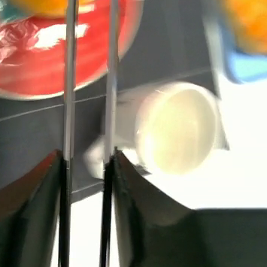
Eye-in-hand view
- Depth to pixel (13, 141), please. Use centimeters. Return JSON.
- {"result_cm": 29.1}
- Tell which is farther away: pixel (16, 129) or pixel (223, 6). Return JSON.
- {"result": "pixel (223, 6)"}
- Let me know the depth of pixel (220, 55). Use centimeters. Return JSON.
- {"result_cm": 40.2}
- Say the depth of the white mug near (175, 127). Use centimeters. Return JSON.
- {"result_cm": 25.8}
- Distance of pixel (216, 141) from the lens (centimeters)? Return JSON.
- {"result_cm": 26.5}
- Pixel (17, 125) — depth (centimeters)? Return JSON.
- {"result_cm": 29.1}
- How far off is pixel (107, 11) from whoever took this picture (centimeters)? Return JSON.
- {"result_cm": 30.8}
